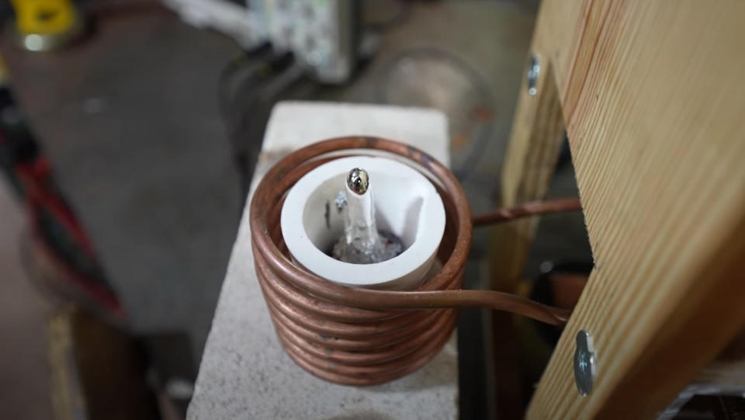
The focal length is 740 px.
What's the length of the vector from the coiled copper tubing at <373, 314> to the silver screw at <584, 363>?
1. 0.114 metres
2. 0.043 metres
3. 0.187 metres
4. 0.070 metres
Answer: 4
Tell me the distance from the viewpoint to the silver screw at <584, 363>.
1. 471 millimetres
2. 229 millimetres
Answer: 2
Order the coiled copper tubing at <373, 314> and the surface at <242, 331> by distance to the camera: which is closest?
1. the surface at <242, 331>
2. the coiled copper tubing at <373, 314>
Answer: 2
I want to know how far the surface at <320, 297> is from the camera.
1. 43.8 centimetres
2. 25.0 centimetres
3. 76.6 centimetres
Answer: 2
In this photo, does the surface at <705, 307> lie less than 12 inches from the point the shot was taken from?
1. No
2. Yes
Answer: 2
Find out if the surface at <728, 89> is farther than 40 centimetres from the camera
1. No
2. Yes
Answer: 1
